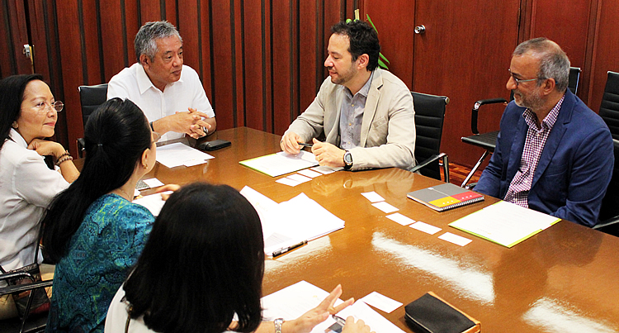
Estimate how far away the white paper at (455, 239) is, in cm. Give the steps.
Opposite edges: (441, 234), (468, 243)
True span ~ 10.1 cm
Span in pixels = sqrt((468 - 441)**2 + (243 - 234)**2) = 28 px
Focal length ~ 500 px
Depth = focal length * true span / span in pixels = 500 * 10.1 / 28 = 180.4 cm
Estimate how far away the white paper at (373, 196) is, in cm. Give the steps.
Opposite edges: (361, 193), (384, 199)
True span ~ 10.6 cm
Span in pixels = sqrt((384 - 361)**2 + (199 - 193)**2) = 24 px
Depth = focal length * true span / span in pixels = 500 * 10.6 / 24 = 220.8 cm
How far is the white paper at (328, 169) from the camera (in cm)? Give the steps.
Opposite edges: (309, 168), (342, 169)
True span ~ 16.6 cm
Span in pixels = sqrt((342 - 309)**2 + (169 - 168)**2) = 33 px
Depth = focal length * true span / span in pixels = 500 * 16.6 / 33 = 251.5 cm
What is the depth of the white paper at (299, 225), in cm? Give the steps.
Opposite edges: (264, 252), (344, 221)
True span ~ 32.6 cm
Span in pixels = sqrt((344 - 264)**2 + (252 - 221)**2) = 86 px
Depth = focal length * true span / span in pixels = 500 * 32.6 / 86 = 189.5 cm
